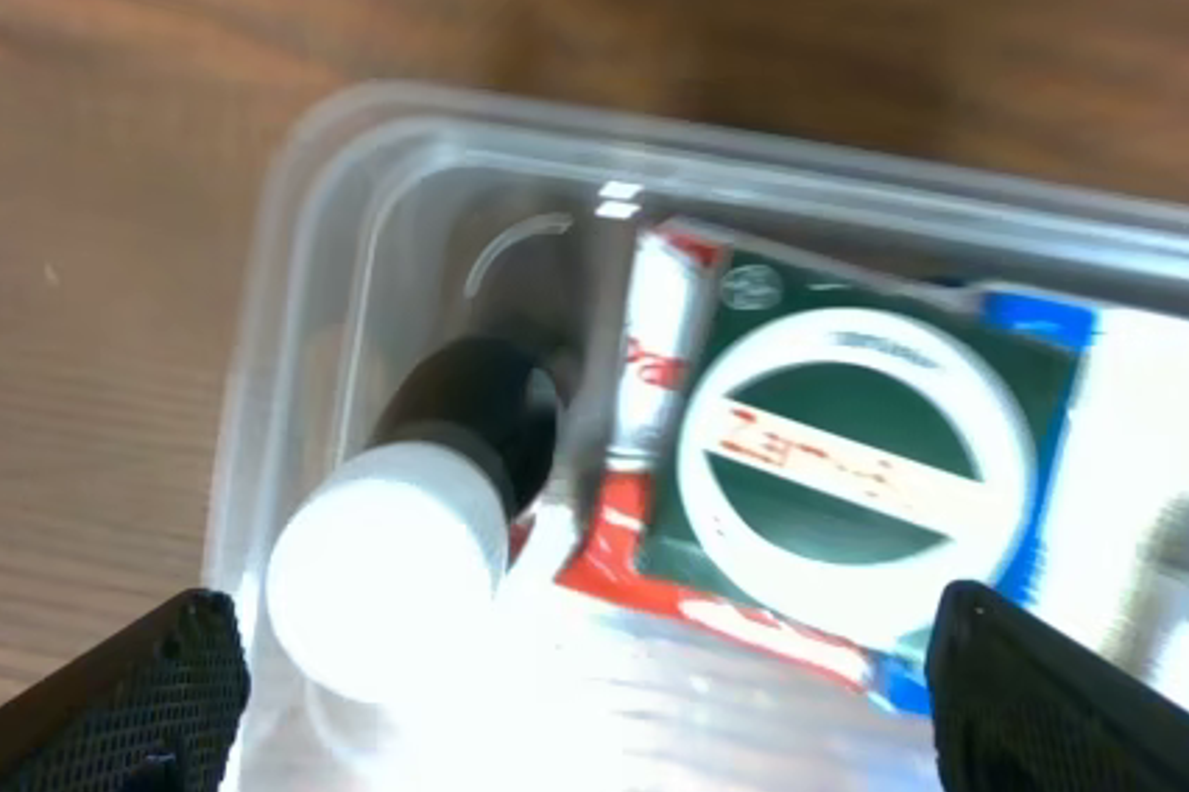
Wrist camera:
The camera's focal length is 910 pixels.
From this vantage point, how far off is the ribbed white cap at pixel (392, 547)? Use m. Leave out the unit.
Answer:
0.12
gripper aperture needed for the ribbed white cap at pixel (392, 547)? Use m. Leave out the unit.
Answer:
0.04
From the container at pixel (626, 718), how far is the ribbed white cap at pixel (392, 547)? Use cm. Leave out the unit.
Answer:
15
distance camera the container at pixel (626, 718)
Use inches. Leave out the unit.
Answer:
9
